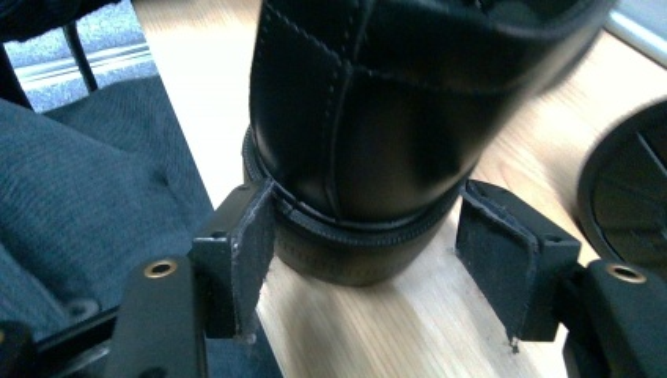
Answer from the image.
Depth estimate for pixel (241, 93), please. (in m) Approximately 0.175m.
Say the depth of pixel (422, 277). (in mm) Approximately 132mm.
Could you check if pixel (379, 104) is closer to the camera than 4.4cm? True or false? False.
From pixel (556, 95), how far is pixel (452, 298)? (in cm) Approximately 14.0cm.
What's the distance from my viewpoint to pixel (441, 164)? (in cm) Approximately 8.9cm.
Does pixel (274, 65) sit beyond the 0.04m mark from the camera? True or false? True.
